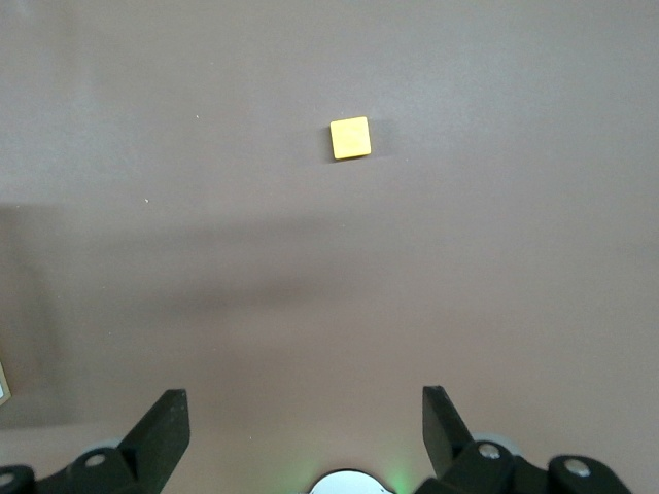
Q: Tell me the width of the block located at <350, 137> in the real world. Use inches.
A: 2.2 inches
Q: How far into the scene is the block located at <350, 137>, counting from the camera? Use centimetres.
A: 54.7 centimetres
